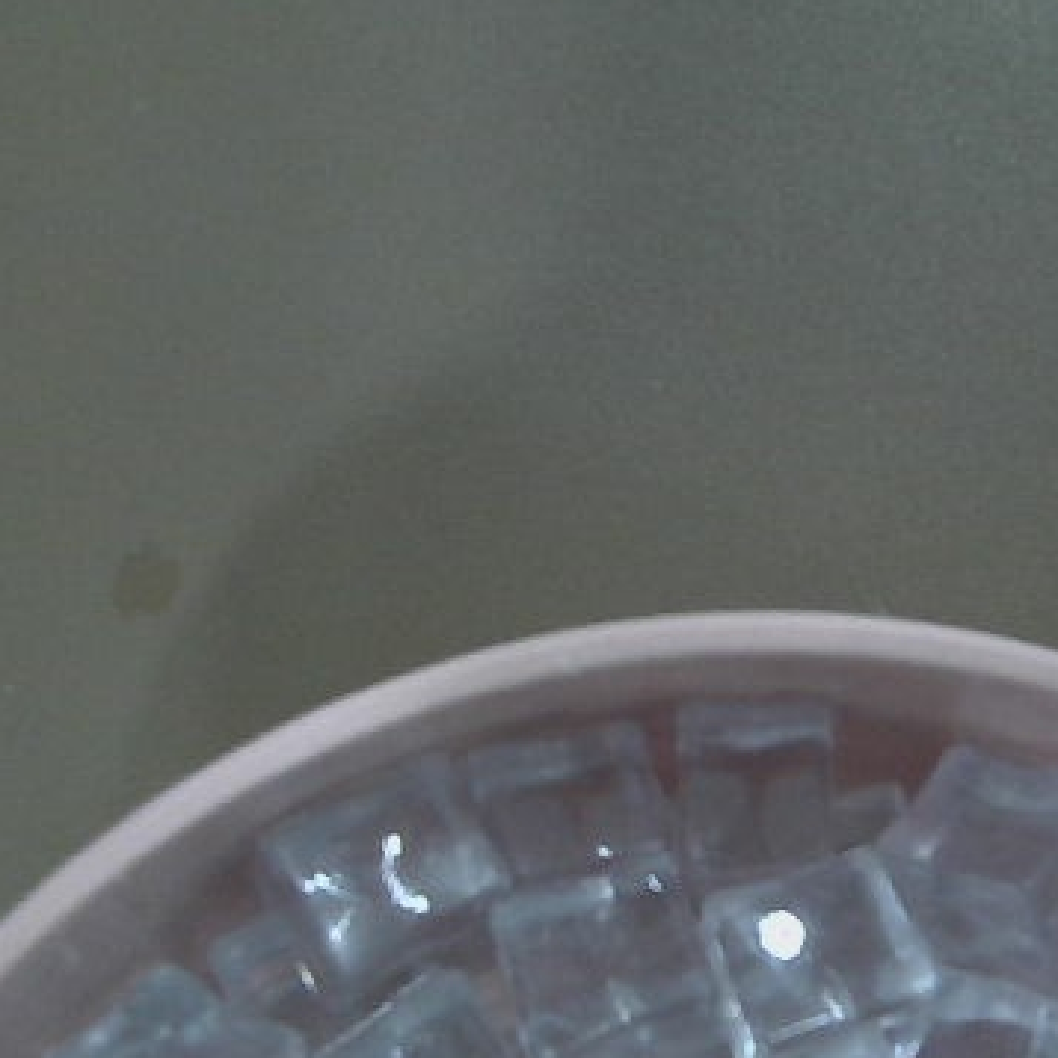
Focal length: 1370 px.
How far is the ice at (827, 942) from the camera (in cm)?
16.8
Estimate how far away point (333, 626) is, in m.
0.220
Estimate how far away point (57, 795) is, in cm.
22.0
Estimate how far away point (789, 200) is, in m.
0.217
